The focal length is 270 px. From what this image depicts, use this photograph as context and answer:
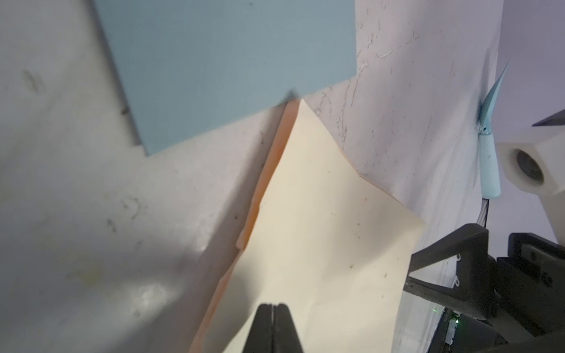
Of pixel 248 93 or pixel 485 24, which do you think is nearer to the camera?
pixel 248 93

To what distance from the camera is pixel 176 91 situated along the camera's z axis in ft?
0.237

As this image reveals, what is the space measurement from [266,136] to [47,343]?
0.079 m

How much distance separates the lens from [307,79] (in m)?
0.109

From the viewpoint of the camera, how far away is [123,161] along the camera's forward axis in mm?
67

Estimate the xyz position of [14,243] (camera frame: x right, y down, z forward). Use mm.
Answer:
(-56, 13, 55)

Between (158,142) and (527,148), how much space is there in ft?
0.596

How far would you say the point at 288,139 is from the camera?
0.106 metres

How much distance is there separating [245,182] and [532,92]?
61.4 centimetres

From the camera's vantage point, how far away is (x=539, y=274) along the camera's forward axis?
0.181m

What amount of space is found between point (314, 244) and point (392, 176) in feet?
0.315

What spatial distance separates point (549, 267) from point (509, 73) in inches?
18.41

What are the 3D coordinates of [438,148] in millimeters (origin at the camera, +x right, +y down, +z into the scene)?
(156, -27, 274)

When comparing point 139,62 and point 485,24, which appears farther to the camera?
point 485,24

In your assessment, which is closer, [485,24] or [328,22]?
[328,22]

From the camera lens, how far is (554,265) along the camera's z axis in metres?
0.159

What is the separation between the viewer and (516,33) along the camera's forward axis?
1.497 feet

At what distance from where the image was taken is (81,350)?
0.227 ft

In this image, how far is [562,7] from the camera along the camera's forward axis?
41.5 cm

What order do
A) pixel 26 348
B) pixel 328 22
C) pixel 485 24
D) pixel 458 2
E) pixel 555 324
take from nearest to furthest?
pixel 26 348 < pixel 328 22 < pixel 555 324 < pixel 458 2 < pixel 485 24

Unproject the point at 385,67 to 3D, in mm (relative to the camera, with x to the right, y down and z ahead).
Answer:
(61, -61, 161)

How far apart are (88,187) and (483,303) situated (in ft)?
0.864

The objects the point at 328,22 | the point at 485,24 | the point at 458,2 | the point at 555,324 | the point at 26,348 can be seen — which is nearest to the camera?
the point at 26,348
